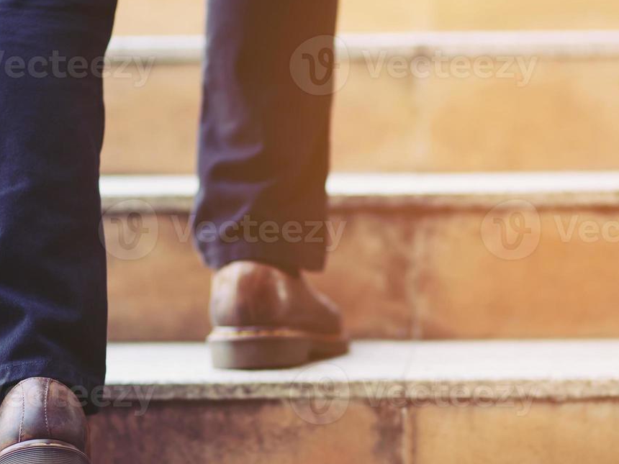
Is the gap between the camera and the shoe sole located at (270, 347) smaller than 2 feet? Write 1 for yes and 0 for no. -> 0
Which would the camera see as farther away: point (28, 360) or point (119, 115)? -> point (119, 115)
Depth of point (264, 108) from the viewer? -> 4.4 feet
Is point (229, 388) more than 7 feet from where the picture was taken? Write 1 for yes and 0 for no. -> 0
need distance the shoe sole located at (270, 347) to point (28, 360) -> 0.9 feet
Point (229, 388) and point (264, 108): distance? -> 0.9 feet
